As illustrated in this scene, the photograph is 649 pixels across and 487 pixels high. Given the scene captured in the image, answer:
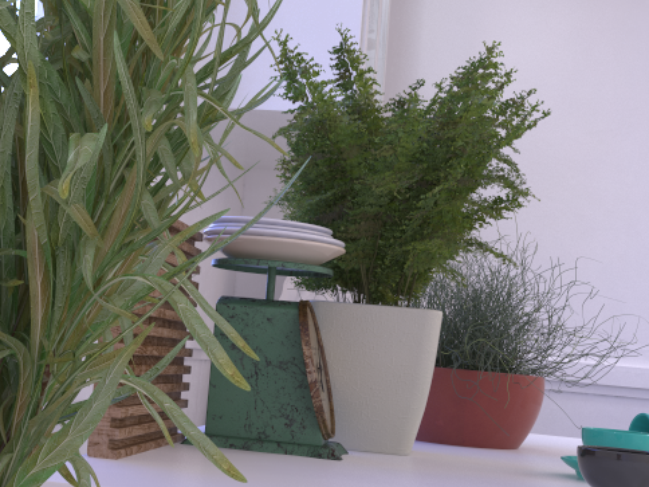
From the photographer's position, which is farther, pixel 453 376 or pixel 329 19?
pixel 329 19

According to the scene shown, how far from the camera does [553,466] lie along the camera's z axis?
4.92 ft

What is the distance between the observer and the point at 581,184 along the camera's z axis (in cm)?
338

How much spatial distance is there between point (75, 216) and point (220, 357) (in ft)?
0.13

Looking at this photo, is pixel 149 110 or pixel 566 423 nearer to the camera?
pixel 149 110

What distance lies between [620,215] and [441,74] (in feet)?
2.07

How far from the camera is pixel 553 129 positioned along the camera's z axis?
3.40 meters

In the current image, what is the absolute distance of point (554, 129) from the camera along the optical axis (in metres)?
3.40

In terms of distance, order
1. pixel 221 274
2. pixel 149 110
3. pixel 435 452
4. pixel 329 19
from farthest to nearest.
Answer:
pixel 221 274
pixel 329 19
pixel 435 452
pixel 149 110

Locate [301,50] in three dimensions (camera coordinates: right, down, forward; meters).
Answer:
(-0.05, -0.41, 2.52)

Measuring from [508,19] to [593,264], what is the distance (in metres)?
0.74

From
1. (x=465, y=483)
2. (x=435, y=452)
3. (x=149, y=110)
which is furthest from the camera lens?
(x=435, y=452)

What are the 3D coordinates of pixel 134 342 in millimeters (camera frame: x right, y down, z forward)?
(-38, 20, 238)

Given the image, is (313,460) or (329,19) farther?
(329,19)

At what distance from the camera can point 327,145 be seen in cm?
140

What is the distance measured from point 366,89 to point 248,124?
122 cm

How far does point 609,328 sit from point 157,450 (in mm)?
2341

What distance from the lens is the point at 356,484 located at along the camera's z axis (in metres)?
1.04

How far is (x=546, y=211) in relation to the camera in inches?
133

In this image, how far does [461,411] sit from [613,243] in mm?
1778

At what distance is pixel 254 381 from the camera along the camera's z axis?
131cm

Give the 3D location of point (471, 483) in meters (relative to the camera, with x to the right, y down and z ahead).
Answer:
(0.14, 0.23, 1.16)

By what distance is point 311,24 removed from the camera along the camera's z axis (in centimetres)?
252
